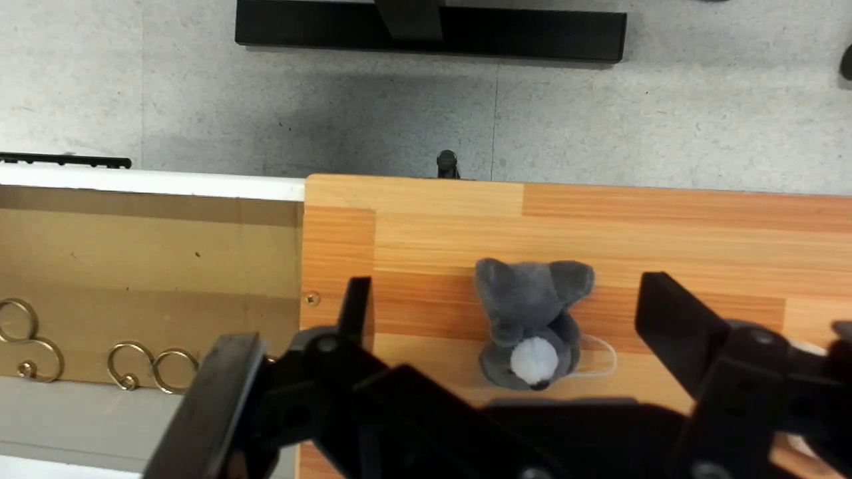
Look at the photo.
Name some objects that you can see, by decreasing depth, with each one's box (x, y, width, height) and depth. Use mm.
black metal stand: [236, 0, 390, 63]; 688 mm
gold metal hook: [0, 298, 65, 85]; 378 mm
gold metal hook: [106, 341, 92, 53]; 375 mm
open drawer: [0, 165, 302, 307]; 358 mm
gray plush toy: [475, 258, 119, 133]; 213 mm

